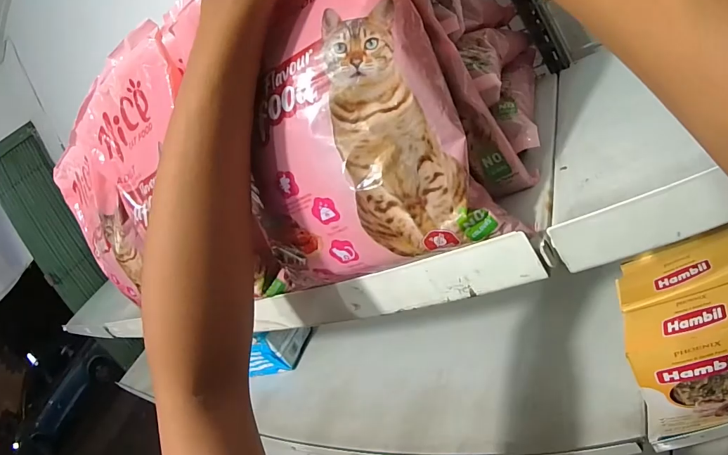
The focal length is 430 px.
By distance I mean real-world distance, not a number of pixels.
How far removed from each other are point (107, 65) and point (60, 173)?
0.292m

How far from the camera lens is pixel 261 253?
1.188 ft

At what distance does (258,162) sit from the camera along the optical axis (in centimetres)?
28.4

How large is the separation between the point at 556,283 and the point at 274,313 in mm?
424

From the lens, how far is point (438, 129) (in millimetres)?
240

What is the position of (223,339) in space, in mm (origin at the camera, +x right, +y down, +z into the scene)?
(-90, 72, 259)

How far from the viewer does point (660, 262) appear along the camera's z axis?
29.1cm

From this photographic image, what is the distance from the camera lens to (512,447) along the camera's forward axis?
1.483ft

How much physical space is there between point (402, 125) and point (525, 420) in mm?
414

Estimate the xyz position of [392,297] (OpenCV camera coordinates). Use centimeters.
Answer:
(1.9, 5.0, 30.4)

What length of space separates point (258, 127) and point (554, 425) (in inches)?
17.56

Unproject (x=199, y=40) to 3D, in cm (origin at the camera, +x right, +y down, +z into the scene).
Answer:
(-10.6, -10.9, 23.5)

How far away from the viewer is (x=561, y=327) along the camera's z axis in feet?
1.763

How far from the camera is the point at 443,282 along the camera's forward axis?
277mm

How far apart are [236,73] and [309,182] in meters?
0.079

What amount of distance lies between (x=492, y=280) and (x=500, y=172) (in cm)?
7.8

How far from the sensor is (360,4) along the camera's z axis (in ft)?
0.738

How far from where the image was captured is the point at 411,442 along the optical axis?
0.552 m
